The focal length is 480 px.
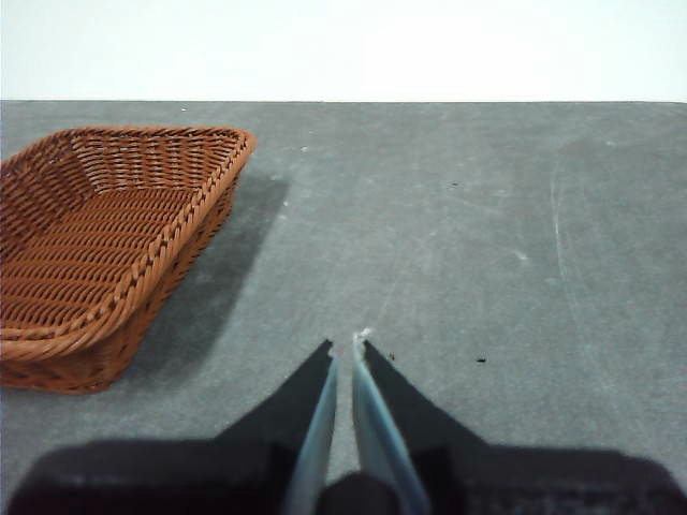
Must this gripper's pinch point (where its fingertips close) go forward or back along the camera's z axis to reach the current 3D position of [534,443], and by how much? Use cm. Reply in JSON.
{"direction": "forward", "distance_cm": 10.7}

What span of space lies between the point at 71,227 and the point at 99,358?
0.679 ft

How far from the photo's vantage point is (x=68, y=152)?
44.1cm

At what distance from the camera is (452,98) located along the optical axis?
708mm

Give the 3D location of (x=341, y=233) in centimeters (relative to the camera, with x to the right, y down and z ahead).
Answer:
(-0.9, -1.9, 40.9)

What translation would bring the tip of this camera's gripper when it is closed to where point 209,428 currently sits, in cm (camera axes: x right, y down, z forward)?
(-7.3, 6.3, 11.5)

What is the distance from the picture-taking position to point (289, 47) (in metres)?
0.691

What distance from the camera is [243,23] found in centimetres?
67.9

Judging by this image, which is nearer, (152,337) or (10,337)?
(10,337)

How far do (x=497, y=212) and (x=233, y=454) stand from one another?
16.07 inches

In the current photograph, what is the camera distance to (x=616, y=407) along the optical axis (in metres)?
0.257

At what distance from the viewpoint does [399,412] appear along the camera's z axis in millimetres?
89

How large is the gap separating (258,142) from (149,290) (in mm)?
370

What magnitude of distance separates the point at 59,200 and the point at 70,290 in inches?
5.09

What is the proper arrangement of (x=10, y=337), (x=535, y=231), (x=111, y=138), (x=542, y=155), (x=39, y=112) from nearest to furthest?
1. (x=10, y=337)
2. (x=535, y=231)
3. (x=111, y=138)
4. (x=542, y=155)
5. (x=39, y=112)

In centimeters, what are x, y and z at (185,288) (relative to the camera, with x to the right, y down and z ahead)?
(-12.0, 2.3, 34.8)

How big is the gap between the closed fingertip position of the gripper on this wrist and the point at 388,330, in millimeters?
178

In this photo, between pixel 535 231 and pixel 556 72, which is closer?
pixel 535 231

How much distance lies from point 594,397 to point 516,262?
0.128m

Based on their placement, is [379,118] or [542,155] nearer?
[542,155]

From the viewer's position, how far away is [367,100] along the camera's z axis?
72.1 centimetres

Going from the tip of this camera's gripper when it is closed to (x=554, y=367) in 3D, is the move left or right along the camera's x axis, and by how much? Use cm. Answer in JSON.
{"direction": "right", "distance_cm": 11.7}

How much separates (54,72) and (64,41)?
0.055 meters

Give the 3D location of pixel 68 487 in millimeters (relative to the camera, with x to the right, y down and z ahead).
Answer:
(-30, 25, 52)

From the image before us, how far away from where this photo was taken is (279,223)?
424mm

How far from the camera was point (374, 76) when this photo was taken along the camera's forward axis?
701 mm

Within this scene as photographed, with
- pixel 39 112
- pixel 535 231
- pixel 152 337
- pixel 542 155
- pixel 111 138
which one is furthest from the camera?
pixel 39 112
